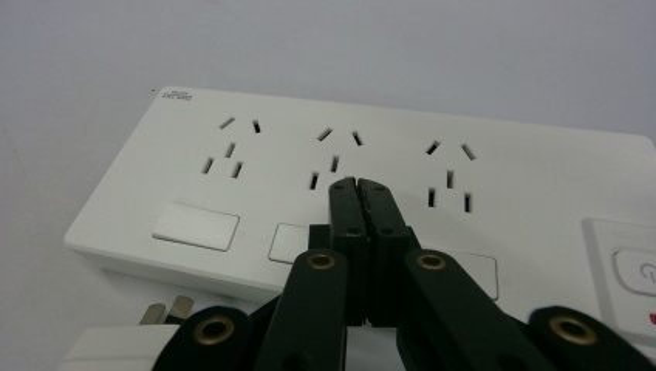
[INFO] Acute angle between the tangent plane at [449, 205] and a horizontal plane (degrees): 1
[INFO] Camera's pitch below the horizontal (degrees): 57
